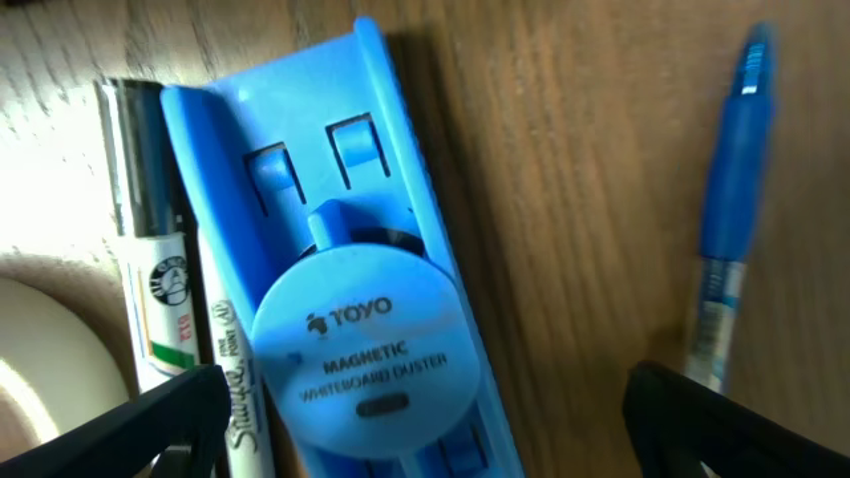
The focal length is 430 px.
> In the image from the wrist camera, what shift lines the gripper up on the duster at (361, 331)?
left 1.3 centimeters, up 1.1 centimeters
